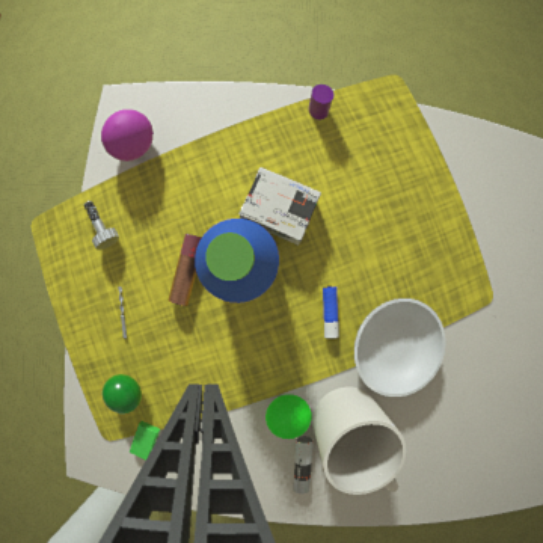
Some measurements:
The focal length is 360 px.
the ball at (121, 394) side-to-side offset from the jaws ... left: 98mm
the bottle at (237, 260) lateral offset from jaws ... right: 14mm
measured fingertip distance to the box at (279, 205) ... 233mm
